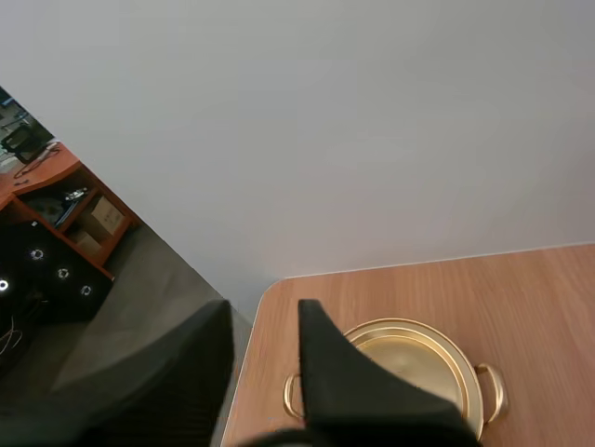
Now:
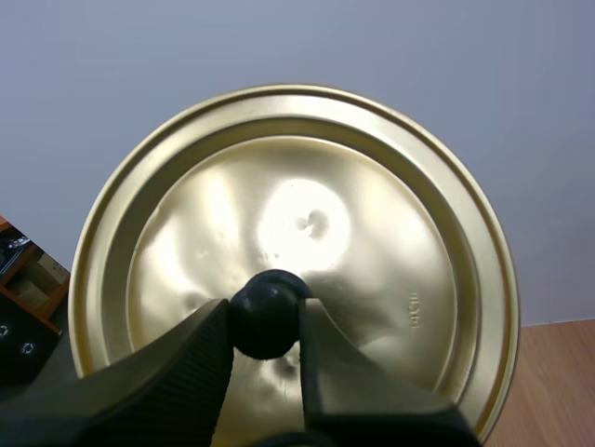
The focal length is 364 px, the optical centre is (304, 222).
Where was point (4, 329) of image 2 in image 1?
[65, 272]
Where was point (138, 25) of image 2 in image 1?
out of view
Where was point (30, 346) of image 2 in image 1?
[88, 289]
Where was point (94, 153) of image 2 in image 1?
[114, 41]
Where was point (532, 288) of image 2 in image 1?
[578, 199]
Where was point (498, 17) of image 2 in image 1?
out of view
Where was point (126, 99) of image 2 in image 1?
out of view
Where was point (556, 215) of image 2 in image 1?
out of view
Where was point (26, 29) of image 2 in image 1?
out of view
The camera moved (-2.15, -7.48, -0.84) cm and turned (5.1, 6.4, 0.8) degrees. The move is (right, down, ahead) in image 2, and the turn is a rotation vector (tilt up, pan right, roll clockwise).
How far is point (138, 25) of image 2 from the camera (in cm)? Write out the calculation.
Same point in image 1: out of view, so can't triangulate
Depth ≈ 27.1 cm
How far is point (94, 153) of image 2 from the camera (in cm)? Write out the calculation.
Same point in image 1: (114, 41)
Lens distortion: small
With the camera's turn undone = (114, 41) rotated by (-5.1, -6.4, -0.8) degrees = (66, 72)
Disparity in y = 72 - 153 = -81 px
Pixels from centre = 72 - 222 = -150 px
Depth = (focal length · move down - pixels from centre · move ahead) / disparity = (364 · (-7.48) - (-150) · (-0.84)) / (-81) = (-2722.72 - 126) / (-81) = -2848.72 / (-81) = 35.2 cm
